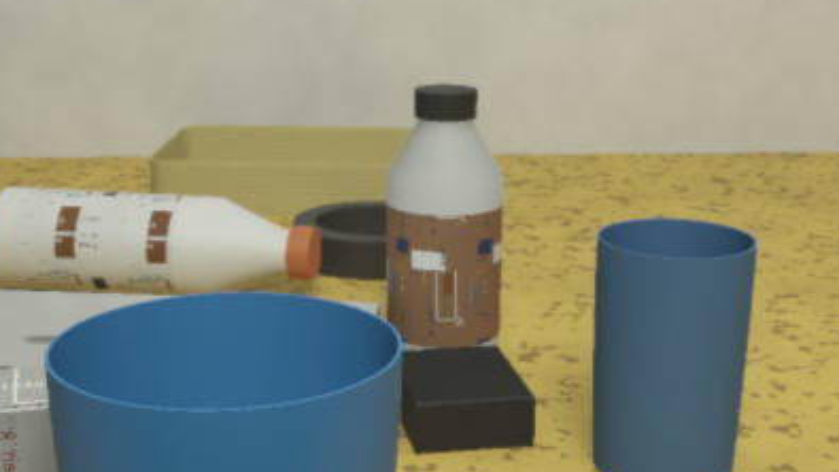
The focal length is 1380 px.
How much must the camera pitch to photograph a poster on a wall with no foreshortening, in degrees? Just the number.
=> 15
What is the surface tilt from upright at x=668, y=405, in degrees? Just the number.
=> 2
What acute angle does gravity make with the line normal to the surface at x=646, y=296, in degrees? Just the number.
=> 89
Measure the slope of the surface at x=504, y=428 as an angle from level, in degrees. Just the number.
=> 90
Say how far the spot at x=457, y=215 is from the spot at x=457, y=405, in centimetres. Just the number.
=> 10.7
